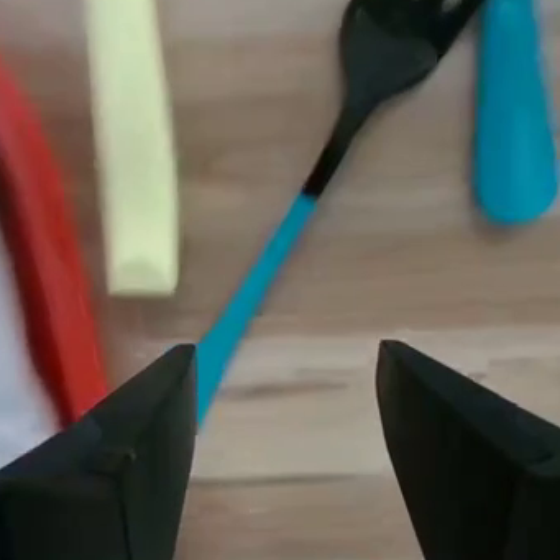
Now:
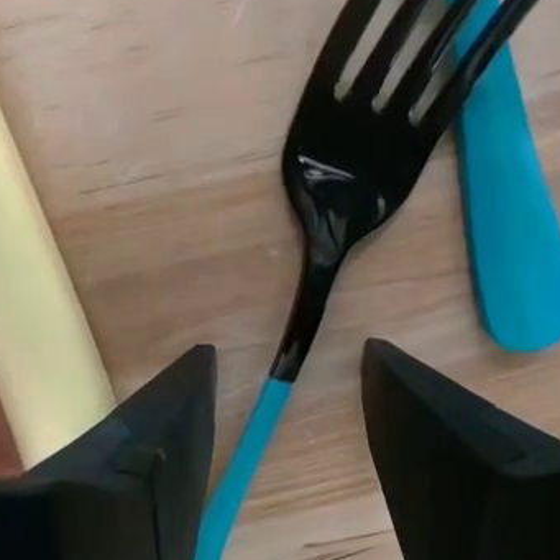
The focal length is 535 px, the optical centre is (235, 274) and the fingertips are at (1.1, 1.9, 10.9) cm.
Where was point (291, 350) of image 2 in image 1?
[312, 186]
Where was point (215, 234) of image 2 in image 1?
[279, 75]
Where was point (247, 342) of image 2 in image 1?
[283, 169]
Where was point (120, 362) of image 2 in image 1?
[188, 171]
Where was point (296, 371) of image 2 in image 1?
[314, 201]
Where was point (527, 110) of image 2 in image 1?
[540, 17]
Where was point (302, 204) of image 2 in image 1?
[349, 62]
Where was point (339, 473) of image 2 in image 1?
[338, 308]
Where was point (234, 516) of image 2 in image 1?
[242, 331]
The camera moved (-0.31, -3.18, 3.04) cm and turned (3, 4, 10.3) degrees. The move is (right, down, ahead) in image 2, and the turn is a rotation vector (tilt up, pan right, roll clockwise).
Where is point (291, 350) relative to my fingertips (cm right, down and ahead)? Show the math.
In image 1: (312, 186)
Lens distortion: small
Corrected for the turn = (312, 186) rotated by (-3, -4, -10.3) degrees = (260, 206)
Parallax in y = 206 - 350 = -144 px
Pixels from centre = 206 - 274 = -68 px
Depth = (focal length * move down - pixels from centre * move ahead) / parallax = (535 * (-3.18) - (-68) * 3.04) / (-144) = (-1701.3 - (-206.72)) / (-144) = -1494.58 / (-144) = 10.4 cm
Right of the camera = (x - centre x) * depth / focal length = (291 - 235) * 10.4 / 535 = 1.1 cm
Down from the camera = (y - centre y) * depth / focal length = (350 - 274) * 10.4 / 535 = 1.5 cm
Offset = (right, down, depth) - fingertips = (1.1, 1.5, 10.4) - (1.1, 1.9, 10.9) = (0.0, -0.4, -0.5) cm
Between the fingers? yes
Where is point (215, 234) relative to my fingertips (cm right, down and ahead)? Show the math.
In image 1: (279, 75)
Lens distortion: small
Corrected for the turn = (279, 75) rotated by (-3, -4, -10.3) degrees = (208, 105)
Parallax in y = 105 - 234 = -129 px
Pixels from centre = 105 - 274 = -169 px
Depth = (focal length * move down - pixels from centre * move ahead) / parallax = (535 * (-3.18) - (-169) * 3.04) / (-129) = (-1701.3 - (-513.76)) / (-129) = -1187.54 / (-129) = 9.2 cm
Right of the camera = (x - centre x) * depth / focal length = (215 - 235) * 9.2 / 535 = -0.3 cm
Down from the camera = (y - centre y) * depth / focal length = (234 - 274) * 9.2 / 535 = -0.7 cm
Offset = (right, down, depth) - fingertips = (-0.3, -0.7, 9.2) - (1.1, 1.9, 10.9) = (-1.4, -2.6, -1.7) cm
Between the fingers? no
